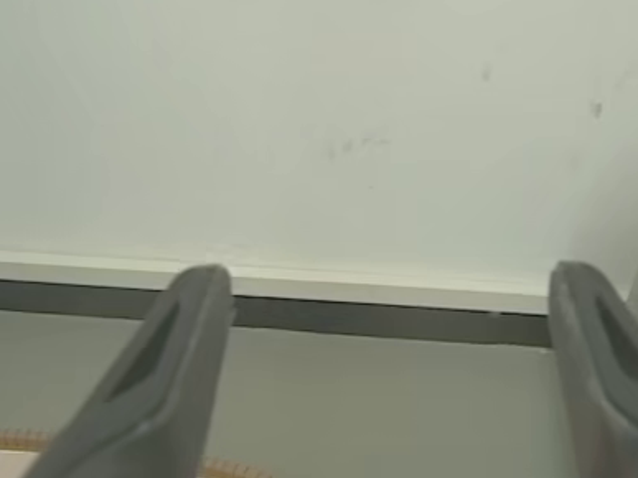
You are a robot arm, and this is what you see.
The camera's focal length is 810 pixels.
> Guess how far the spot at pixel (589, 177) is from the lens. Use centimetres.
65.5 centimeters
> Tell me how far into the scene the spot at pixel (412, 374) sits, measured from the camera. Use centimetres.
73.3 centimeters
> Need depth of the spot at pixel (7, 160) from the camera. Use centimetres.
72.8 centimeters
> Straight-line distance, the spot at pixel (589, 177) to the spot at pixel (412, 374) (centimetres)?
23.7 centimeters
> Work out how far the spot at pixel (394, 205) is from the spot at pixel (337, 307). Use centimetres.
12.3 centimeters
> Tell me how far into the scene the spot at pixel (394, 205) sits, measured from the camera. Use centimetres.
69.7 centimeters
> i need the depth for the spot at pixel (379, 304)
Use centimetres.
75.1 centimeters
